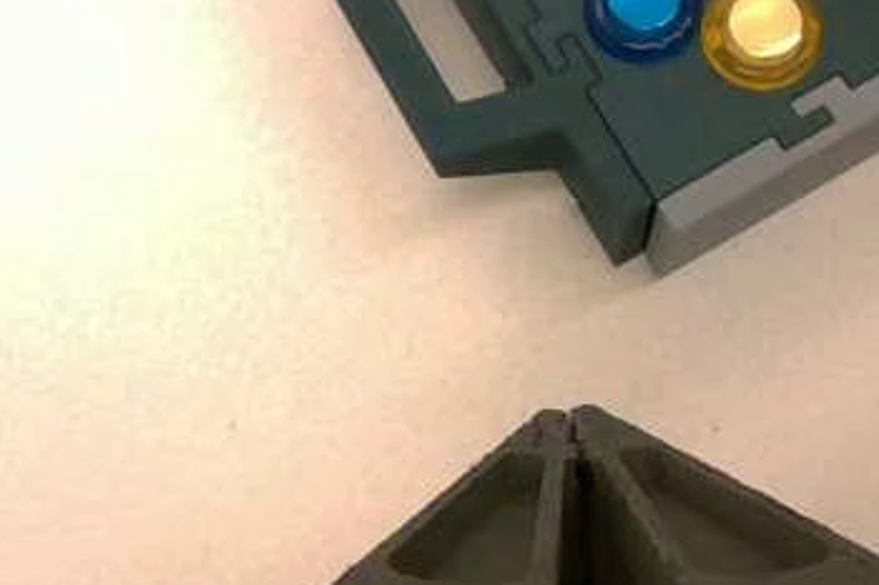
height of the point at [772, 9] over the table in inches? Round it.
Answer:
4
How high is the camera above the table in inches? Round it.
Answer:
15
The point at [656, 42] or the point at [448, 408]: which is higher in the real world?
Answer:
point at [656, 42]
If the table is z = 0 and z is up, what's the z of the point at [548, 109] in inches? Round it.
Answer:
3
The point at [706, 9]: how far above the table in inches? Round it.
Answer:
3
